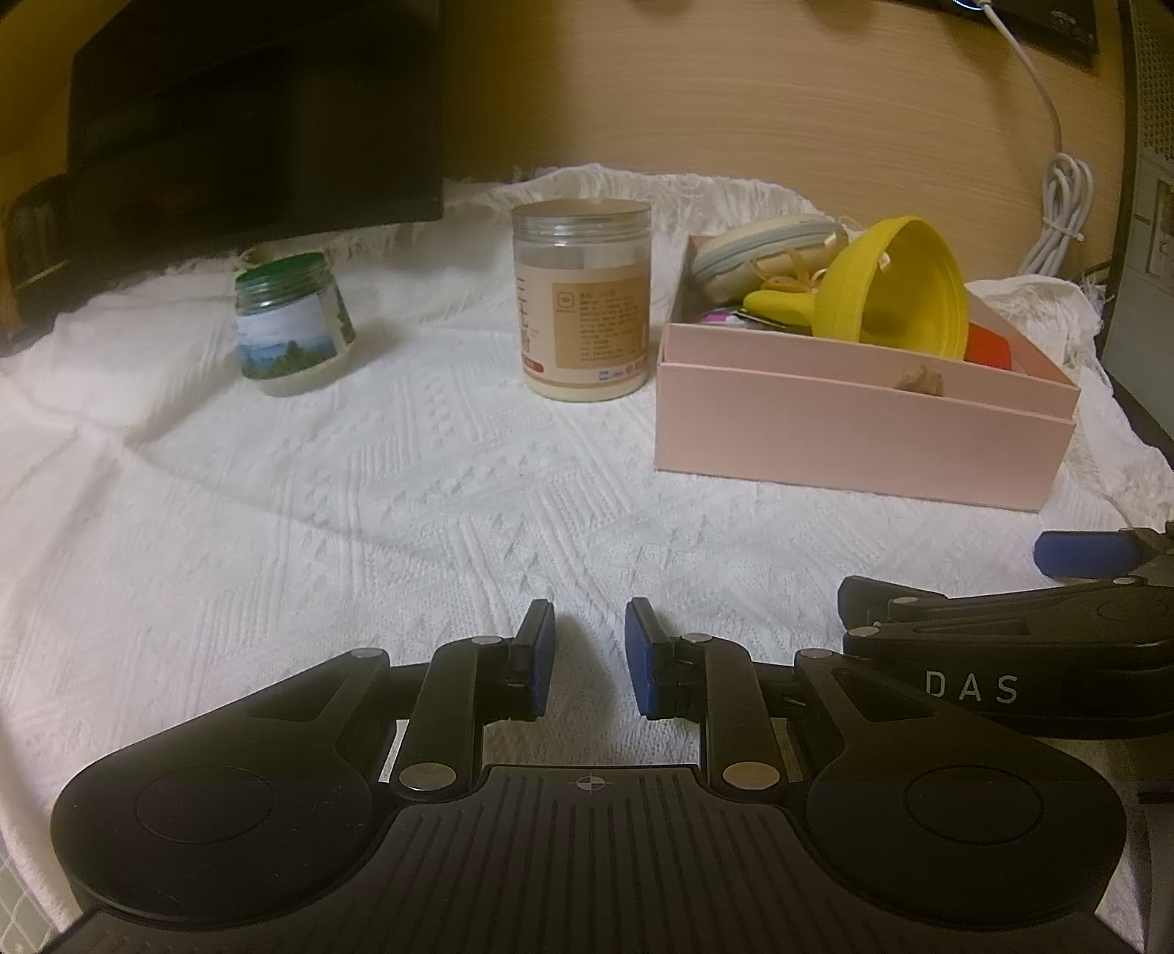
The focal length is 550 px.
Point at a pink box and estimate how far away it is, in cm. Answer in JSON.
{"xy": [756, 405], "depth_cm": 20.6}
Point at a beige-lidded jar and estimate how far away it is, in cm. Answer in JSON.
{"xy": [580, 253], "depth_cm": 24.8}
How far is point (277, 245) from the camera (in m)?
0.448
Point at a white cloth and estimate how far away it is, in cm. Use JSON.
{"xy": [202, 538], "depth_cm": 20.6}
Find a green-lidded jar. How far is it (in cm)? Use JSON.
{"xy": [295, 332], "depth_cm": 29.5}
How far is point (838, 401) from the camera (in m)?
0.195
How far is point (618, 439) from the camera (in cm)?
26.1
